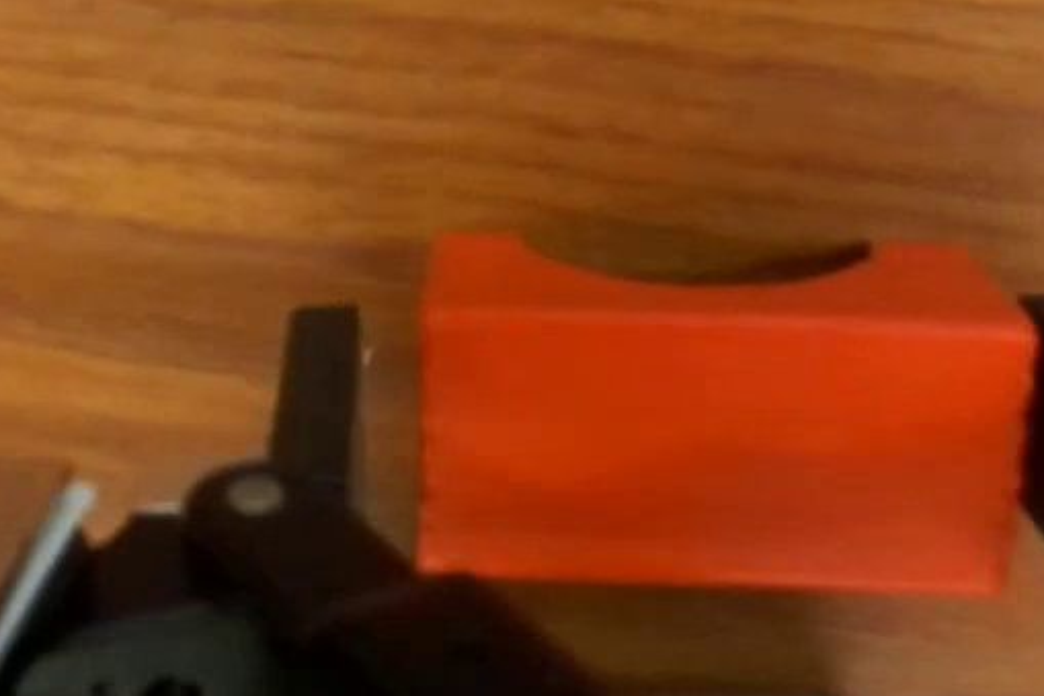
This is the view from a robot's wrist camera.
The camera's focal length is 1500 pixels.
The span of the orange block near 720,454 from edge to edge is 3.1 centimeters.
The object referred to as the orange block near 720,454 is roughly 6.0 centimeters long.
